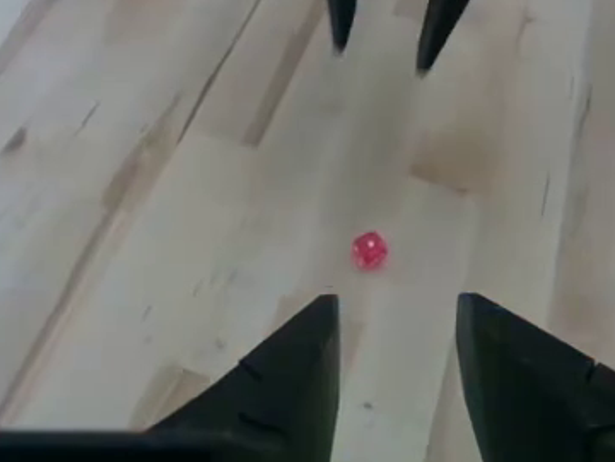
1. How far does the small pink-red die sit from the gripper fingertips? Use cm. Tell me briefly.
Estimated at 17.2 cm.
